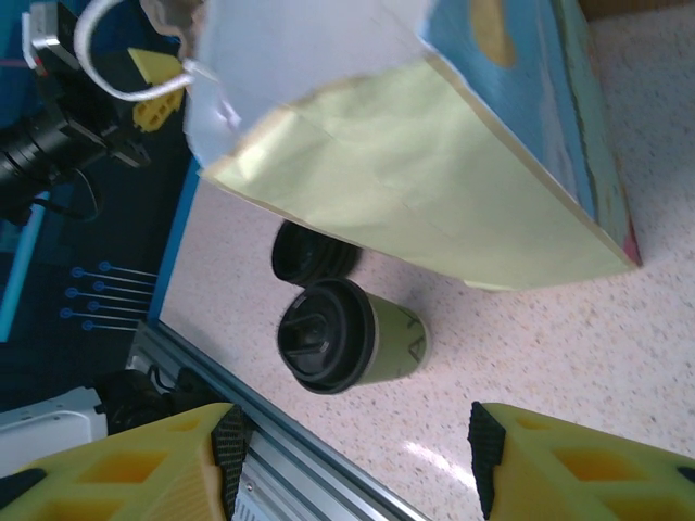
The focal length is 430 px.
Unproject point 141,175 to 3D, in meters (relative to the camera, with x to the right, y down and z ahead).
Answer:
(-0.377, -0.163, 0.769)

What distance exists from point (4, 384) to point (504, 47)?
86.5cm

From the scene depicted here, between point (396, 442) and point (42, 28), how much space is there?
0.462 m

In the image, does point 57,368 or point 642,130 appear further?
point 57,368

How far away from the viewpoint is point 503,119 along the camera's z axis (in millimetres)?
130

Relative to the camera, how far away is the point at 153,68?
344 mm

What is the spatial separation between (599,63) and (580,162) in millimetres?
195

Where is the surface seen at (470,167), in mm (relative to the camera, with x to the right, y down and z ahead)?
(43, -35, 152)

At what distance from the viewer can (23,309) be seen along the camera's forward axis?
68.3 cm

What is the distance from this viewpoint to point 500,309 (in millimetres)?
349

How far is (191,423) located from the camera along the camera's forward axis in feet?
0.262

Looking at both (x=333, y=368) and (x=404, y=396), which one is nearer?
(x=333, y=368)

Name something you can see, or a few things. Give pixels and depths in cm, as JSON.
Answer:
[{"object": "coffee", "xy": [348, 334], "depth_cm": 29.5}]

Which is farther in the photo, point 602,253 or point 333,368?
point 333,368

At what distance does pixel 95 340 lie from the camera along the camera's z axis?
0.768 metres

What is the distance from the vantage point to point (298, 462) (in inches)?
18.34

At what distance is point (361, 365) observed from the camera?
0.300m

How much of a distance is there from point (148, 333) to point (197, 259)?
0.190 meters
